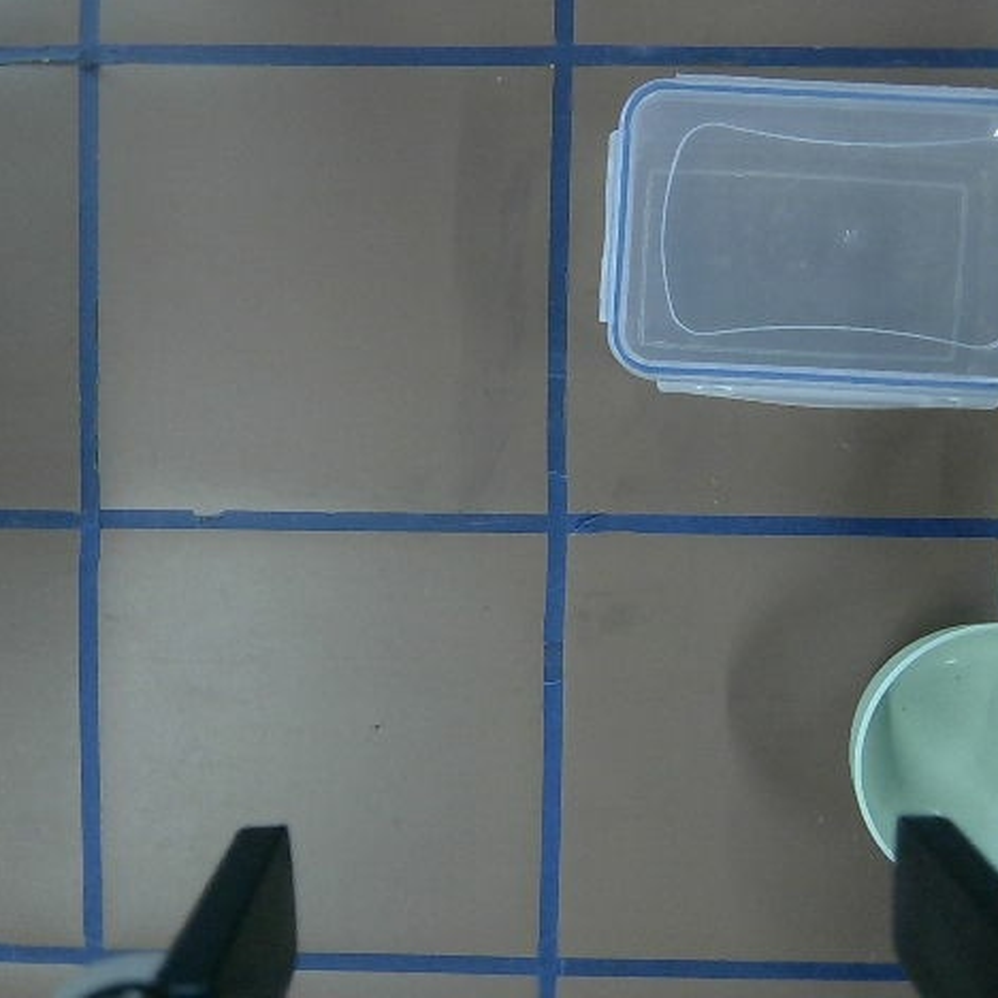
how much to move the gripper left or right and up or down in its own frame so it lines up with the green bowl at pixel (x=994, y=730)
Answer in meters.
right: 0.238 and down: 0.103

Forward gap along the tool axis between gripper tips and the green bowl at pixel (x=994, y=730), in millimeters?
347

